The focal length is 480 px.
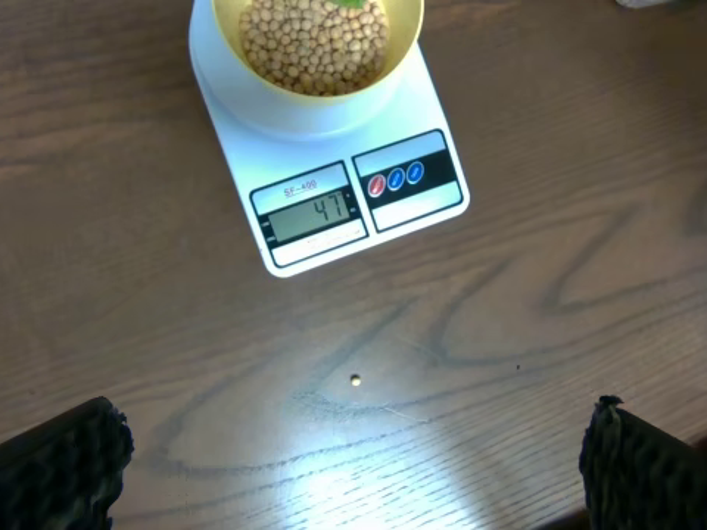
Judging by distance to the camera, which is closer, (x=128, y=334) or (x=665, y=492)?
(x=665, y=492)

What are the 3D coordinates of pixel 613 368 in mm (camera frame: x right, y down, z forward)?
(202, 81, 365)

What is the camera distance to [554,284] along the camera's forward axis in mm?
363

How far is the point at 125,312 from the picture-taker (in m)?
0.329

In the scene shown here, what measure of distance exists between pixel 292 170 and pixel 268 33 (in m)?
0.086

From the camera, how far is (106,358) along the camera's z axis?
32.7 centimetres

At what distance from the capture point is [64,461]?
77mm

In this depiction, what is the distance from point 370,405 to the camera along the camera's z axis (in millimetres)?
344

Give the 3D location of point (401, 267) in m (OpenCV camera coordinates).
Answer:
(0.035, 0.002, 0.351)

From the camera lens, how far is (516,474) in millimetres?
354

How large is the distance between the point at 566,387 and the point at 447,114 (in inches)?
8.94

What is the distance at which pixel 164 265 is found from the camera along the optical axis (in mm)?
333

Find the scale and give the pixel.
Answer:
[329, 134]

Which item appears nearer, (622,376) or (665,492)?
(665,492)

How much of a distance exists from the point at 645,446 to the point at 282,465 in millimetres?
299

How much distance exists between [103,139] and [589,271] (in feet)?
1.213

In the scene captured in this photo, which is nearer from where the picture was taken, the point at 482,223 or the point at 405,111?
the point at 405,111

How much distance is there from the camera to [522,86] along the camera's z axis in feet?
1.205
